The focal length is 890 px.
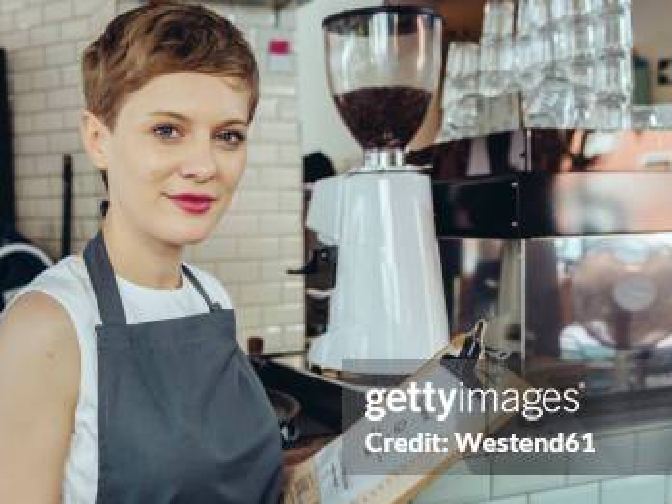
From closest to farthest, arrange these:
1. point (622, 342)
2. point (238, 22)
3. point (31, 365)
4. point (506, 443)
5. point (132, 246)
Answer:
point (31, 365), point (132, 246), point (506, 443), point (622, 342), point (238, 22)

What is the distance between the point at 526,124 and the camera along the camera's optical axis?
1.92 metres

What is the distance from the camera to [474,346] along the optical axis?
116 centimetres

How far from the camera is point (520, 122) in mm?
1929

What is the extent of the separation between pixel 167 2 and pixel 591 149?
108 centimetres

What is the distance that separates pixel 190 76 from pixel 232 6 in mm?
2726

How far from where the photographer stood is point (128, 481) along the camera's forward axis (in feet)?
3.35

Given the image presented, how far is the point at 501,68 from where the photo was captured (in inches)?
81.0

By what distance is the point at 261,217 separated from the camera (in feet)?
12.4

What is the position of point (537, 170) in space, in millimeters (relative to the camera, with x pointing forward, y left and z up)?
(1836, -399, 161)

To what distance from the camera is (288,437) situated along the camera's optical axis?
164cm

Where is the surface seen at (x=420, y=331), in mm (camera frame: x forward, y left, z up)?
(1712, -158, -152)

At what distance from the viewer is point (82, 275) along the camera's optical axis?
1097 millimetres

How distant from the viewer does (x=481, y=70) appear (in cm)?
211

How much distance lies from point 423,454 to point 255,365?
1.09 m

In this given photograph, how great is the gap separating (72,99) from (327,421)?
2.57 meters

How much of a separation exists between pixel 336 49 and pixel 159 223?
0.88 meters

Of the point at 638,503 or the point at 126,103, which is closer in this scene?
the point at 126,103

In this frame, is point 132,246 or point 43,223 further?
point 43,223

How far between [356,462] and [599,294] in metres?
1.00

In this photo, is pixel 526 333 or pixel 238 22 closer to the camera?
pixel 526 333

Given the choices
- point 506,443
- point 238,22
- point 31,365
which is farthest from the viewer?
point 238,22

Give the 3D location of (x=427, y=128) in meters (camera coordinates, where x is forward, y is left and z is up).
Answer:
(7.42, -0.74, 1.01)
